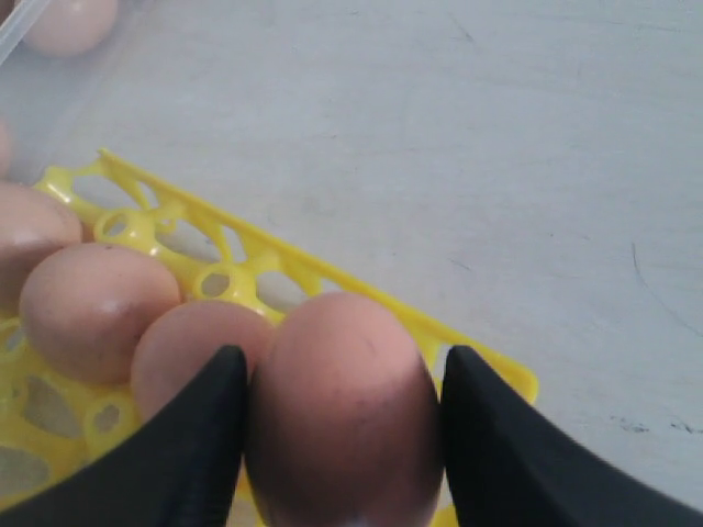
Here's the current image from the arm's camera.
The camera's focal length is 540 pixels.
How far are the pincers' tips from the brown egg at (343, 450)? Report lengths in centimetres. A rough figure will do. around 2 centimetres
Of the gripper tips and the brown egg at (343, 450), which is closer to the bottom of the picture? the brown egg at (343, 450)
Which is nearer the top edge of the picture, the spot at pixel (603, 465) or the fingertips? the fingertips
